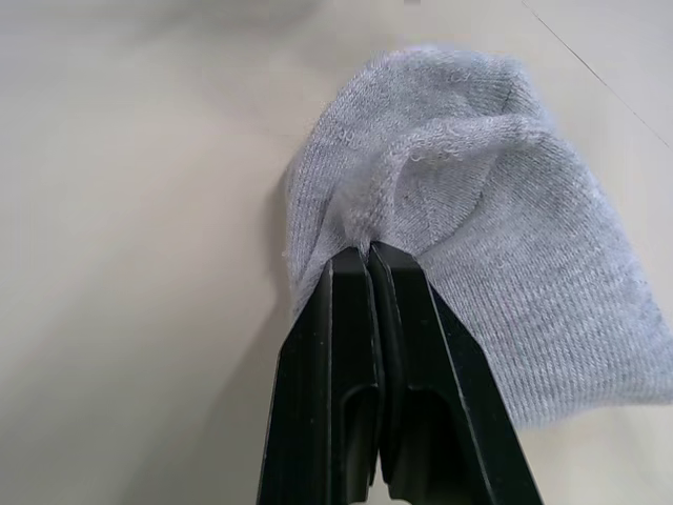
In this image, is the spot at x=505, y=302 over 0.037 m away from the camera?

yes

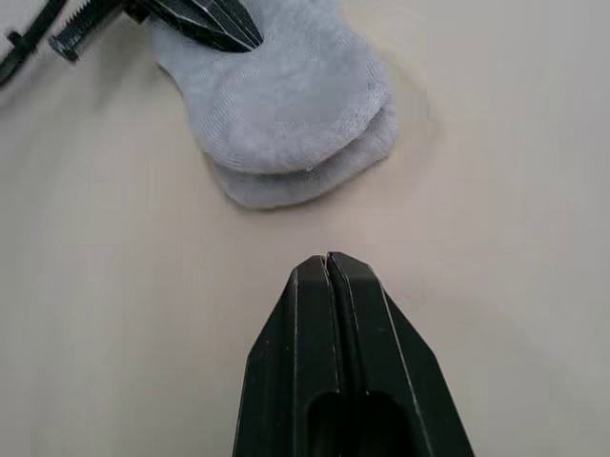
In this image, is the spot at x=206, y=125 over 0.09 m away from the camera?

yes

